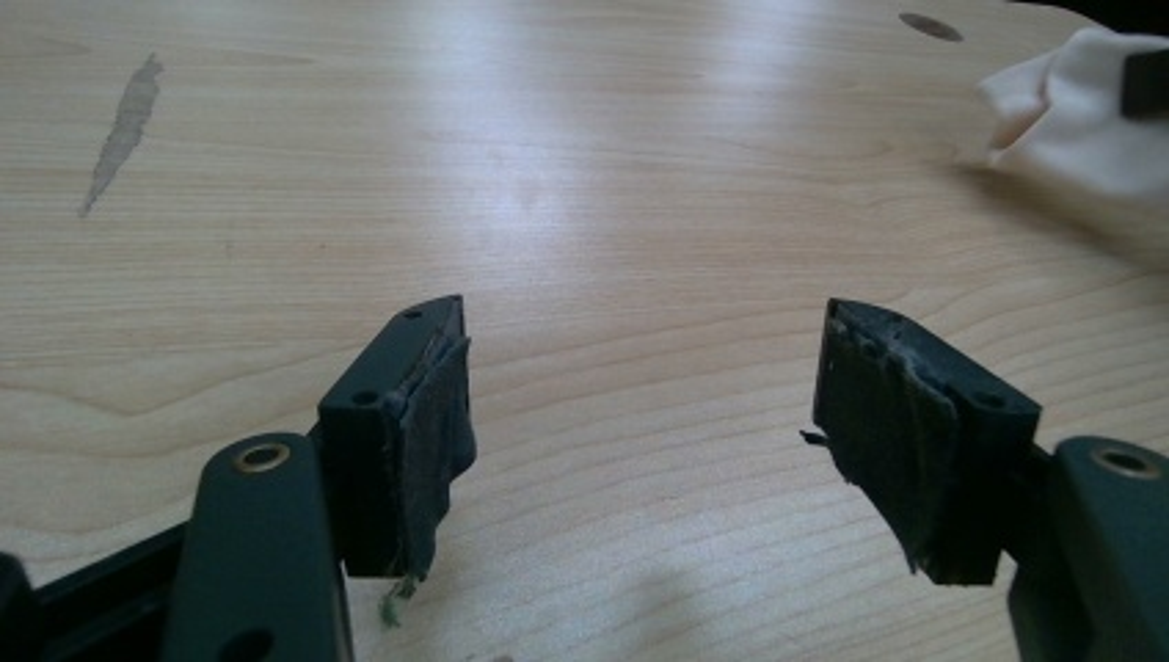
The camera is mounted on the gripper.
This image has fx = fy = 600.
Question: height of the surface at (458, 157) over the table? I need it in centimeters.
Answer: ~0.0 centimetres.

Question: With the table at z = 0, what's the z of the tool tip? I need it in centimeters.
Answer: ~3.2 centimetres.

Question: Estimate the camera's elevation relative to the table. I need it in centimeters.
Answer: ~11.7 centimetres.

